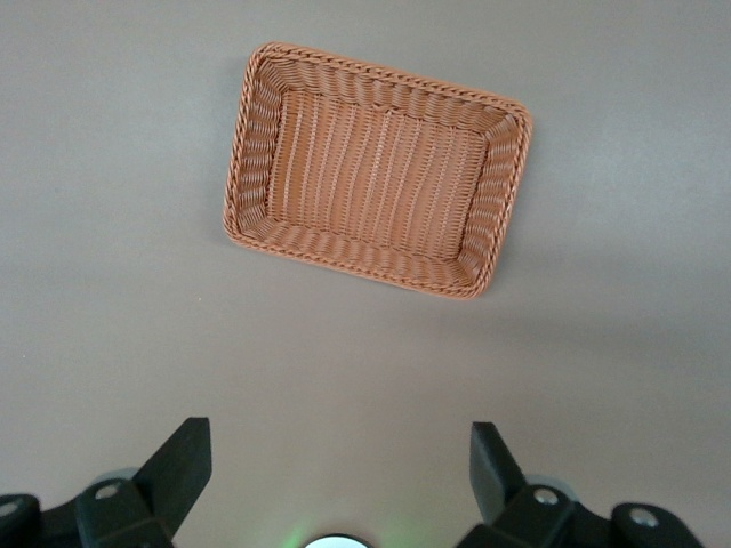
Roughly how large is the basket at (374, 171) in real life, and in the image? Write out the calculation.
True span ~ 34.5 cm
Edges: (235, 137), (512, 206)
Span in pixels = sqrt((512 - 235)**2 + (206 - 137)**2) = 285 px
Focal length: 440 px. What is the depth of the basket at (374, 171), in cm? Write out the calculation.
Distance from the camera = focal length * true span / span in pixels = 440 * 34.5 / 285 = 53.3 cm
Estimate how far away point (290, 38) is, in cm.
56.6
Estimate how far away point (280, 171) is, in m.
0.597
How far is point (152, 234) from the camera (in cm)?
62.6
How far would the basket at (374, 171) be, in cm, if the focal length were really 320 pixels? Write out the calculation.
Distance from the camera = focal length * true span / span in pixels = 320 * 34.5 / 285 = 38.7 cm
